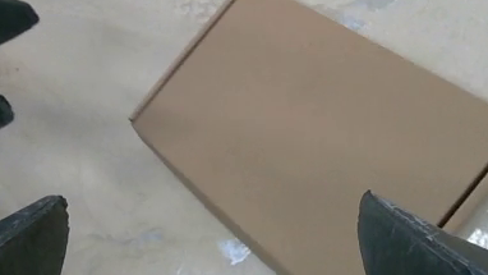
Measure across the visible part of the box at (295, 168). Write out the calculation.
Real size ≈ 13.8 cm
Edge pixels: (238, 237), (393, 53)
Size in the image = √((393 - 238)² + (237 - 53)²) = 241 px
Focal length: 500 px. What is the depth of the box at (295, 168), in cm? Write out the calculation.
Depth = focal length · real size / size in the image = 500 · 13.8 / 241 = 28.6 cm
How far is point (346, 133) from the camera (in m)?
0.280
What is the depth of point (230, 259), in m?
0.322
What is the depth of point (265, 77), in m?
0.315
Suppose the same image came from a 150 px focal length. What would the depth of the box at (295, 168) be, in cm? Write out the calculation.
Depth = focal length · real size / size in the image = 150 · 13.8 / 241 = 8.6 cm
